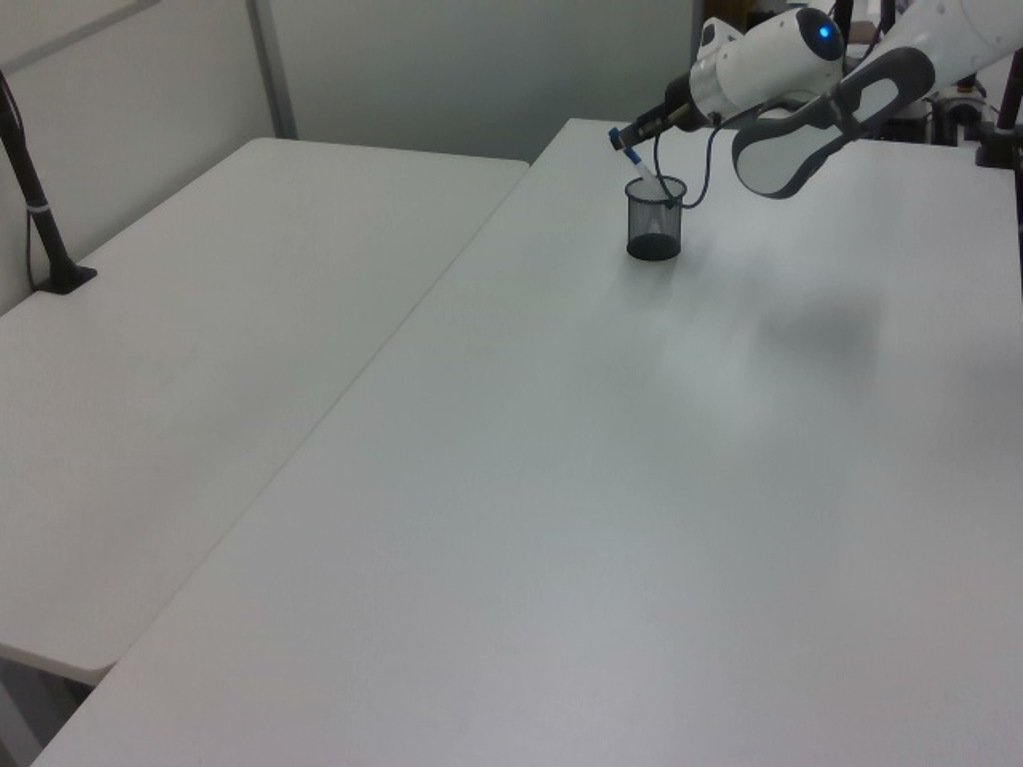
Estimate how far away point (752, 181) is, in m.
1.17
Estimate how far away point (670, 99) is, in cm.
128.6
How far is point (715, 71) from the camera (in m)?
1.21
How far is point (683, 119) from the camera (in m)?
1.29
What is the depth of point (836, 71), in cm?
114.4
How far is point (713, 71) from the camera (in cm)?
121.3
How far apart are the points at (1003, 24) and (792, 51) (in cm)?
23.4
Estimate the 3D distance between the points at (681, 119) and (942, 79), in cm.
35.6
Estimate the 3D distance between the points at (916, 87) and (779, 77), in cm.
18.4
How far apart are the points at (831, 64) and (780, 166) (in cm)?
13.2
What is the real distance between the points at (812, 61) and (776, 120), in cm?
7.7
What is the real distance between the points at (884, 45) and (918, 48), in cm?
3.7
